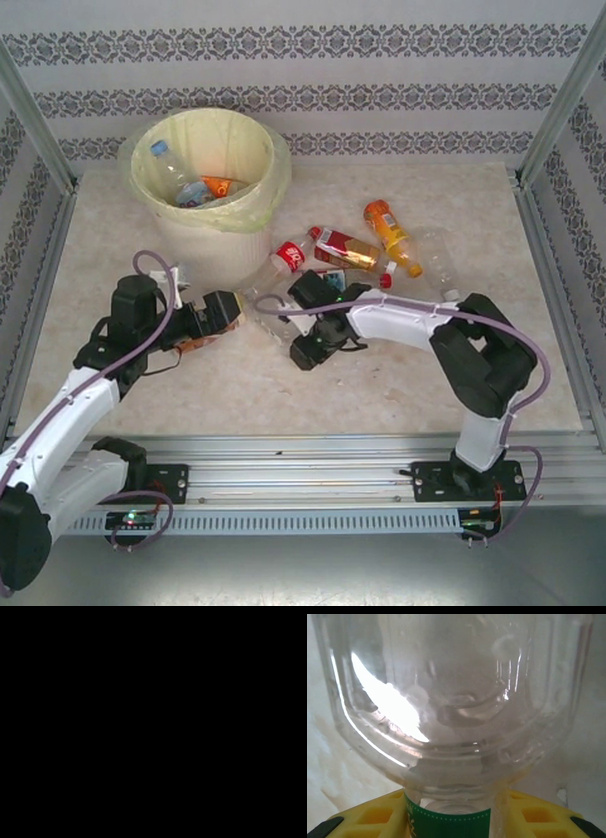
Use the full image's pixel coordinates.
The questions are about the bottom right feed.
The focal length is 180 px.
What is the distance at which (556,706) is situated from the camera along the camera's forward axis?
88mm

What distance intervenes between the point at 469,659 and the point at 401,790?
7.1 centimetres

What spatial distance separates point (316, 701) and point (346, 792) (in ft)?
0.20

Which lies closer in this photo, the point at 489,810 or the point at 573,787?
the point at 489,810

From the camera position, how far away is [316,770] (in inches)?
4.65

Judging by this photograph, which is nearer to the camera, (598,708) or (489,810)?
(489,810)

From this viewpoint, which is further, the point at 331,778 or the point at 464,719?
the point at 331,778

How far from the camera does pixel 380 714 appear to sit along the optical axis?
0.10 meters

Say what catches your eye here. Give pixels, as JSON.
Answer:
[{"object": "clear bottle", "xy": [452, 698]}]

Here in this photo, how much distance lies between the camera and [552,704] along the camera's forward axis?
0.290 feet

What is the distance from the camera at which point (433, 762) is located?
100 millimetres

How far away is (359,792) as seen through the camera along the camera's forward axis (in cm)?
11.6

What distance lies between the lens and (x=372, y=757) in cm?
10.8

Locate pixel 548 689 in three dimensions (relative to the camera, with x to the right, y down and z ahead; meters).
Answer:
(0.044, -0.018, 0.087)

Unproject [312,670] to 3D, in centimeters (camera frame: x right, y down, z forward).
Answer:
(-8.4, -3.3, 10.6)

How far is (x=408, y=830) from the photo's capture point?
0.07 m

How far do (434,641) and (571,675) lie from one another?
6.7 centimetres
